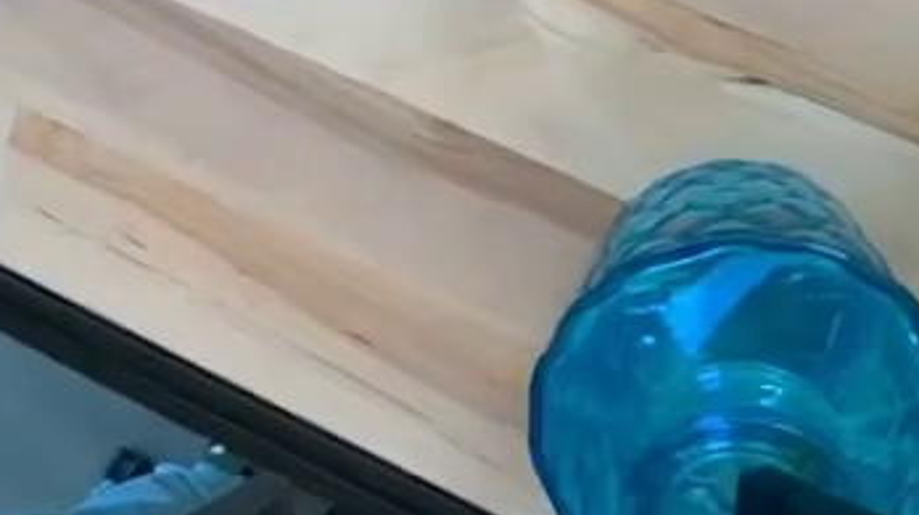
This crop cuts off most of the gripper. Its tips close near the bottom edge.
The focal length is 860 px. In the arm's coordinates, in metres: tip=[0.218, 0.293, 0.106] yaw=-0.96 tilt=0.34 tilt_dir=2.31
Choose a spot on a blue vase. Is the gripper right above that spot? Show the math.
Blue vase: at (746, 386)
Going straight down, the gripper lands at: (555, 436)
Error right in the picture ≈ 0.024 m
Error up in the picture ≈ 0.012 m
Picture right, in the arm's axes = (cos(yaw), sin(yaw)) = (cos(-0.96), sin(-0.96)) = (0.574, -0.819)
Picture up, in the arm's axes = (-sin(yaw), cos(yaw)) = (0.819, 0.574)
Move = error right · picture right + error up · picture up = 0.024 · (0.574, -0.819) + 0.012 · (0.819, 0.574) = (0.024, -0.013) m
New position = tip + move = (0.218, 0.293) + (0.024, -0.013) = (0.242, 0.280) m
Distance to move = √(0.024² + (-0.013)²) = 0.027 m
Lined up (within 0.02 m)? 0.027 ≥ 0.02, so no
